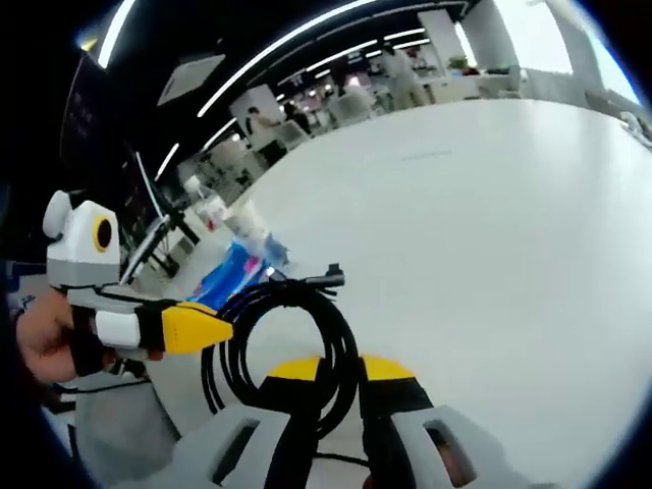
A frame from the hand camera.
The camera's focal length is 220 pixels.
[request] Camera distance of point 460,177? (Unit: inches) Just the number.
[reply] 10.4
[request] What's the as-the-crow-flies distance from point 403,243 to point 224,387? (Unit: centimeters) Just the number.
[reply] 25.8
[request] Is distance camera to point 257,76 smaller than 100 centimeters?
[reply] nope
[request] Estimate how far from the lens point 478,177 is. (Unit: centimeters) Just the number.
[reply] 24.6
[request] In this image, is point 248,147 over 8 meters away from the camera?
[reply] nope
